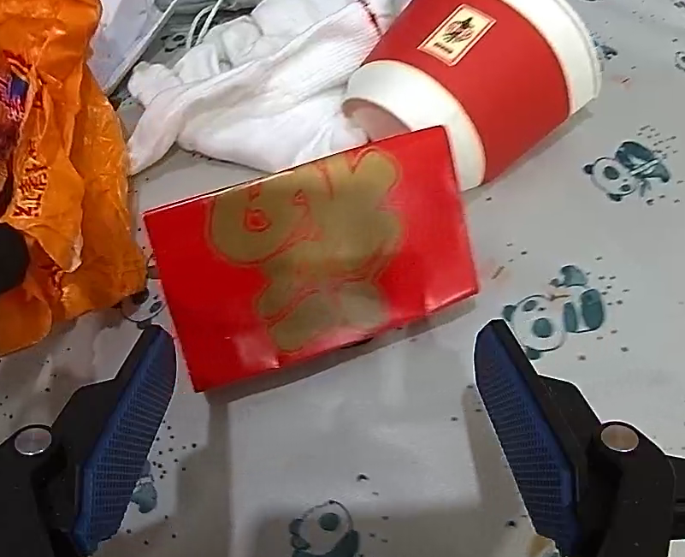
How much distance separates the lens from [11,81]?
15.5 centimetres

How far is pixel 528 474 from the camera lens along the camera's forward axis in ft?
0.287

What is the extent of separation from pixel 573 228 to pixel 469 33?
0.255 feet

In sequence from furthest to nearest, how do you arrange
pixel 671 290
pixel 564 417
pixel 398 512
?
pixel 671 290
pixel 398 512
pixel 564 417

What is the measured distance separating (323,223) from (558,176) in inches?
3.99

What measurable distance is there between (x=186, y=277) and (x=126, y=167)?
72 mm

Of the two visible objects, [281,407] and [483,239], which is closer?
[281,407]

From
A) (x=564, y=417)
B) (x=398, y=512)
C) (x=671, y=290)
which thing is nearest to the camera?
(x=564, y=417)

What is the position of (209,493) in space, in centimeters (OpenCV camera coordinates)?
(-3.8, 6.5, 14.6)

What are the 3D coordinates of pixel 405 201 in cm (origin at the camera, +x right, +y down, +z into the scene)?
(1.8, -2.2, 14.9)

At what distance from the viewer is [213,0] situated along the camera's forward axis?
25.1cm

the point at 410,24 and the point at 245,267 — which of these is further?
the point at 410,24

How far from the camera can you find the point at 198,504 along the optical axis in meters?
0.144

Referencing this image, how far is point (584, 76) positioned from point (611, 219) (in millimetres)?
55

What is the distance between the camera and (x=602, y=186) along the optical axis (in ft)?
0.604

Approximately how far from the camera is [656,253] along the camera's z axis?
0.550 ft

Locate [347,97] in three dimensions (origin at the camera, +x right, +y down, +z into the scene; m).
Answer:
(0.002, -0.060, 0.170)

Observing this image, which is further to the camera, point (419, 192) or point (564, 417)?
point (419, 192)

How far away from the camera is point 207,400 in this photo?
0.160 meters

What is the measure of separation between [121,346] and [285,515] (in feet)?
0.263

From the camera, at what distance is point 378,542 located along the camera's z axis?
0.442 feet

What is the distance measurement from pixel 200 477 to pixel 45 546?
0.095 metres

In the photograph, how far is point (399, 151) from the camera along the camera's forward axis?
14.6cm
